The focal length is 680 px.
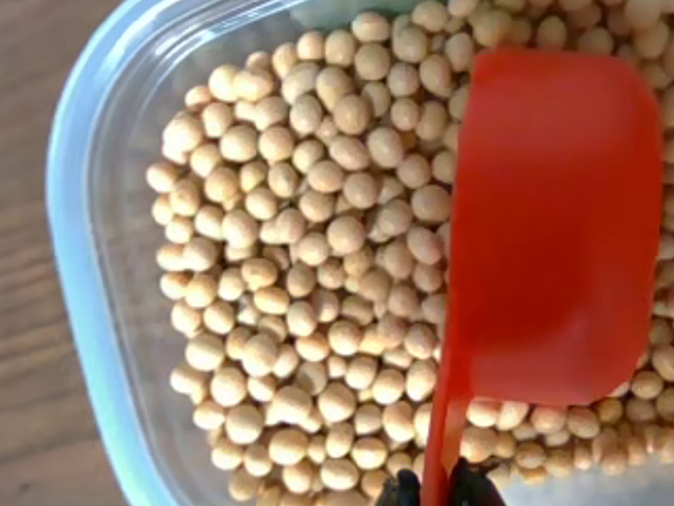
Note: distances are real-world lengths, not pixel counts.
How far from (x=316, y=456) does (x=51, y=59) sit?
15.1 centimetres

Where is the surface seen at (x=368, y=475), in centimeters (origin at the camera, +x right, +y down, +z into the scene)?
(0.6, 4.3, 12.8)

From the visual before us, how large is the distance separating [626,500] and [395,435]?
0.149ft

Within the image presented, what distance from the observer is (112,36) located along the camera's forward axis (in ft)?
0.40

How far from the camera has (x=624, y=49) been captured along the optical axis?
0.373 feet

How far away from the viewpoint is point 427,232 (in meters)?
0.13

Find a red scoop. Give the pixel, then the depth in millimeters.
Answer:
(553,225), 97 millimeters

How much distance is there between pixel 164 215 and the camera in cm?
13.5

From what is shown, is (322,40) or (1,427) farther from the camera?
(1,427)

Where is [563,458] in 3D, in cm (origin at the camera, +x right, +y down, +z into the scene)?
(4.3, 3.9, 12.4)

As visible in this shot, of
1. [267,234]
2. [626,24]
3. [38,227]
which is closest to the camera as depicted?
[626,24]

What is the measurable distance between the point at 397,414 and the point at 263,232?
43mm

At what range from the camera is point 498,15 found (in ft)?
0.39

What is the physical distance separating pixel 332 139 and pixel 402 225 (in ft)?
0.07

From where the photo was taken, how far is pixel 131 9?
0.392 feet

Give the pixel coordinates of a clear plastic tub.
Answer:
[112, 110]

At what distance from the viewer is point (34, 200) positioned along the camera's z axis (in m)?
0.22

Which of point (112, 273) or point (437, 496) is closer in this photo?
point (437, 496)

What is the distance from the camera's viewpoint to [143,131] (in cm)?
13.1
